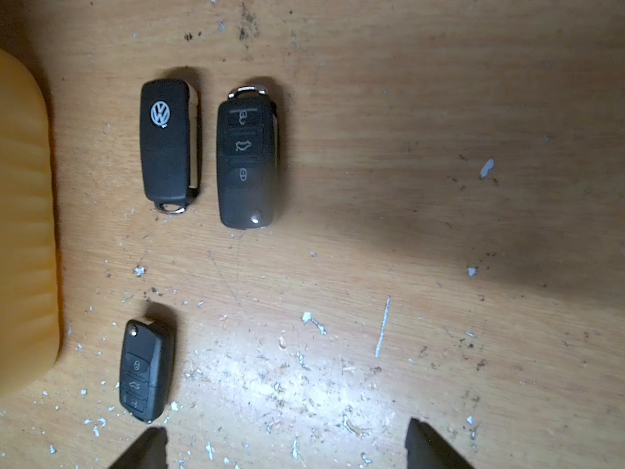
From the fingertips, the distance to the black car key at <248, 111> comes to 14 cm.
